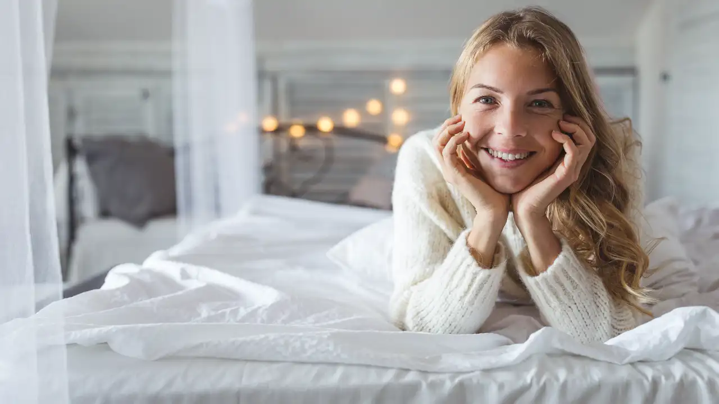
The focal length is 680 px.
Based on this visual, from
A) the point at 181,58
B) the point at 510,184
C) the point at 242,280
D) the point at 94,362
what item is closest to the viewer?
the point at 94,362

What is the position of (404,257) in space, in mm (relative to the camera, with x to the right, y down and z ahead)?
(77, 95, 1164)

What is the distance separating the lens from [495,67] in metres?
1.04

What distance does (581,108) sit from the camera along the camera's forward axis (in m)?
1.05

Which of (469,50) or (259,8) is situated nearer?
(469,50)

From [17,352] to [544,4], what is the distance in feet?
11.7

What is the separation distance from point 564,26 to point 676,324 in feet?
1.58

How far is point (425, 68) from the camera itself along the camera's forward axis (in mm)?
4066

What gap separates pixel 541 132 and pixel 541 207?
0.12 metres

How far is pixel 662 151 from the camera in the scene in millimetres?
3908

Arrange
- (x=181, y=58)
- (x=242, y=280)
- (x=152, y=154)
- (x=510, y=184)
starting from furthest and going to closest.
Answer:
(x=152, y=154)
(x=181, y=58)
(x=242, y=280)
(x=510, y=184)

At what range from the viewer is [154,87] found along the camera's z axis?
4.10m

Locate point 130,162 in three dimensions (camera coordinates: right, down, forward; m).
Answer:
(-1.17, -0.20, 3.48)

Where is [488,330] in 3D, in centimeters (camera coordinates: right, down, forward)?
(21, 21, 112)

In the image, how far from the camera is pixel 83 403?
0.85 meters

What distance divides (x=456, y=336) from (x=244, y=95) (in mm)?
1842

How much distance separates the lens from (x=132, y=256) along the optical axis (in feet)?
11.0

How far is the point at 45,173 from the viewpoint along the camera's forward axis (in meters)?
0.86

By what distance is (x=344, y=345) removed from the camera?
0.91m

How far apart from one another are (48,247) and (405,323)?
551mm

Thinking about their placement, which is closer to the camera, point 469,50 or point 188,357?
point 188,357

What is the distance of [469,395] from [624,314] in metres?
0.36

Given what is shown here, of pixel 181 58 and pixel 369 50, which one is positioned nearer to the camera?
pixel 181 58
